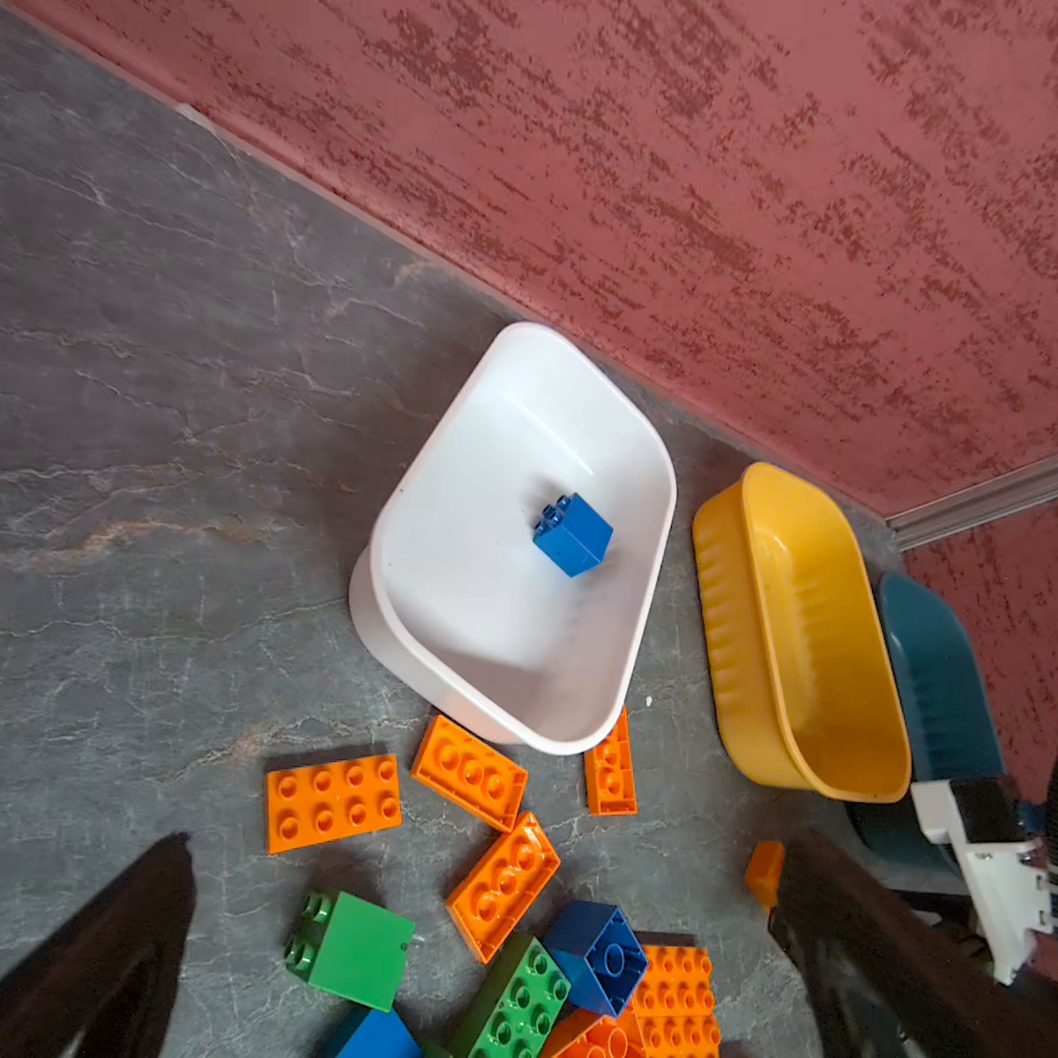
Scanning this image right to left, as in Arabic, would you reach the orange brick near (x=327, y=802) before or after the centre? after
A person facing toward the camera: which side of the blue brick near (x=592, y=942) is the orange brick near (x=327, y=802) on for them, right or left? right
Suppose a robot labels objects in order along a horizontal pass, and the blue brick near (x=592, y=942) gets an earlier label than the square green lego near (x=345, y=953). Did it start at the right or left? right
